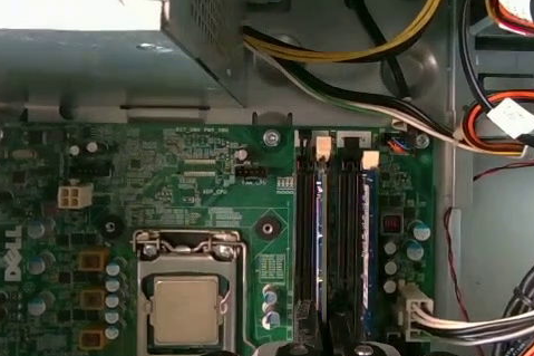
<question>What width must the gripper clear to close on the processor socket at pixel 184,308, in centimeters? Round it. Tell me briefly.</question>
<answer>Around 3 centimetres across.</answer>
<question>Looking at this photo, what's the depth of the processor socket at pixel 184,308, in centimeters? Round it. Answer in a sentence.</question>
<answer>It's 21 centimetres away.</answer>
